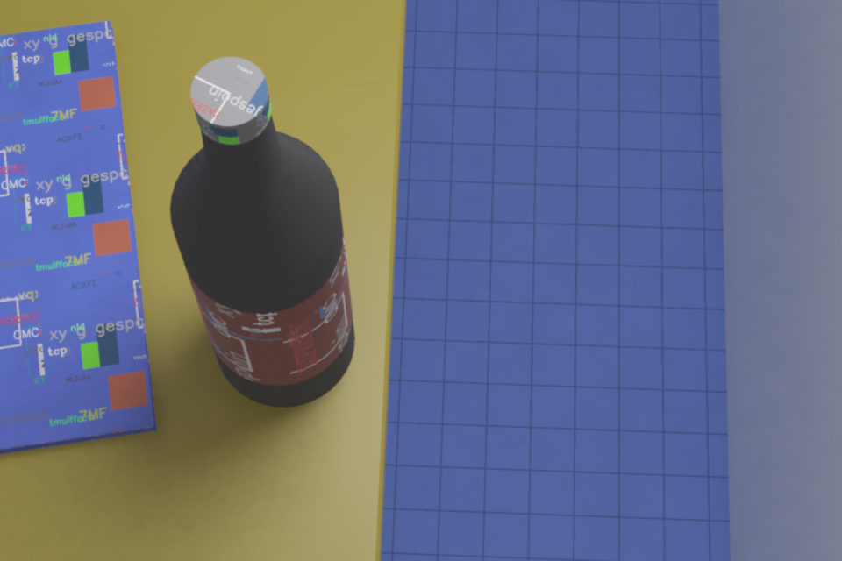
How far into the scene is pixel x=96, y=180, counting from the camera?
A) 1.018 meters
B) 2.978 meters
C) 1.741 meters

A

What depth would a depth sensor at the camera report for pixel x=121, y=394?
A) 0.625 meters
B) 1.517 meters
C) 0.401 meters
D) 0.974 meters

D

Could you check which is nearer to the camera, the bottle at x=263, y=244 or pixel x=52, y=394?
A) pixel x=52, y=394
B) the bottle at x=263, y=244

B

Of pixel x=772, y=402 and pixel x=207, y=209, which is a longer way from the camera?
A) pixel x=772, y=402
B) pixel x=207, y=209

A

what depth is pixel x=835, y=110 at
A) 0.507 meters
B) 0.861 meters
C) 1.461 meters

C

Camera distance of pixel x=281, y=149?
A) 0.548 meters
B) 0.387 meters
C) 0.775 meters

C

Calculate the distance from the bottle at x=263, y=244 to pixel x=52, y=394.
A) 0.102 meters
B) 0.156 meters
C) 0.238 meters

C

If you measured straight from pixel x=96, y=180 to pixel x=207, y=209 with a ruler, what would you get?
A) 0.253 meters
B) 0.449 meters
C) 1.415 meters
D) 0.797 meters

A

